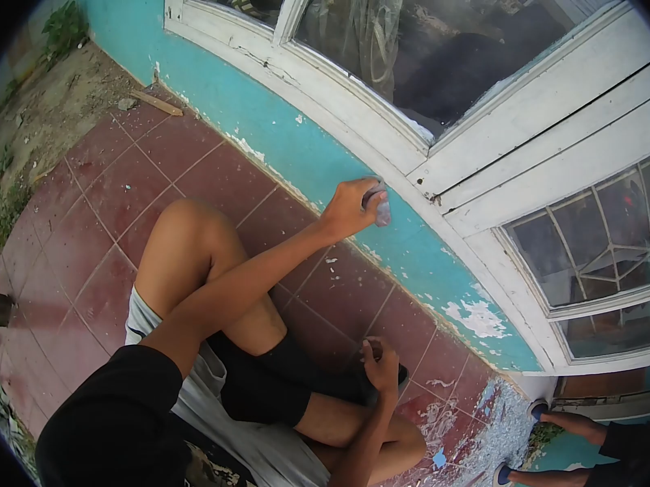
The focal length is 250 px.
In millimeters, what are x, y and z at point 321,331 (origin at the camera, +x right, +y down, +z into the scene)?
(-8, 201, 544)

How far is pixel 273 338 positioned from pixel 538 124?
0.483 metres

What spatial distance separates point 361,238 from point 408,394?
0.453 m

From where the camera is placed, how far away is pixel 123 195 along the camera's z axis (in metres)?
0.457

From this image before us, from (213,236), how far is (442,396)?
2.497 ft

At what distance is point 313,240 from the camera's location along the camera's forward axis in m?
0.393

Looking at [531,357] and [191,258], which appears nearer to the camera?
[191,258]

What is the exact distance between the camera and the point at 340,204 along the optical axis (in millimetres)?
391

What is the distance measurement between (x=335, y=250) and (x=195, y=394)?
44.7cm

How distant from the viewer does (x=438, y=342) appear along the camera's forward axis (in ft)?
2.113

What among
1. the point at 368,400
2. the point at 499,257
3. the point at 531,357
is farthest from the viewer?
the point at 531,357

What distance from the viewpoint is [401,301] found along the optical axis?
0.637 m

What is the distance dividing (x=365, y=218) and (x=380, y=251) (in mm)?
209

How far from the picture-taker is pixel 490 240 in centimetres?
34.8

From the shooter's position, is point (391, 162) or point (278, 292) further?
point (278, 292)

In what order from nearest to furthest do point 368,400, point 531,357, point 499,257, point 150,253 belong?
1. point 150,253
2. point 499,257
3. point 368,400
4. point 531,357

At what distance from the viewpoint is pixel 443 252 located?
1.475 ft

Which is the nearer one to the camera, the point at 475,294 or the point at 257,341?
the point at 257,341

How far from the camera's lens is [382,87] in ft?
1.115

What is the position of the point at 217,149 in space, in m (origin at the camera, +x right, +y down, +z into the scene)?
(-0.284, -0.246, 0.578)

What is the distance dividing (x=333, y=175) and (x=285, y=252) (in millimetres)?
188

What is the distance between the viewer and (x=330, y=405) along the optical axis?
1.264ft

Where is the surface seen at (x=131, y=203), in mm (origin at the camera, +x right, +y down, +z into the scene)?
(-464, -97, 461)
